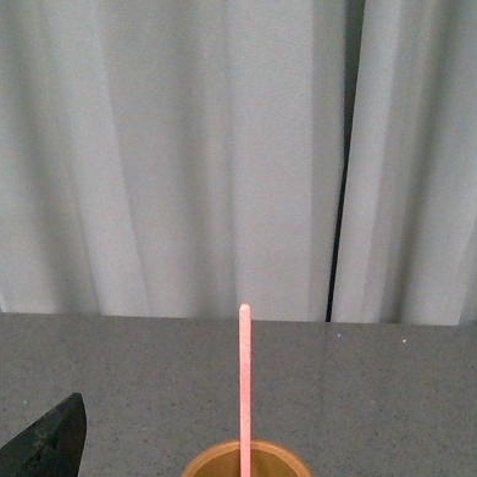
fingertip offset to the chopstick located at (245,414): 0.003 meters to the left; 0.132 meters down; 0.137 meters forward
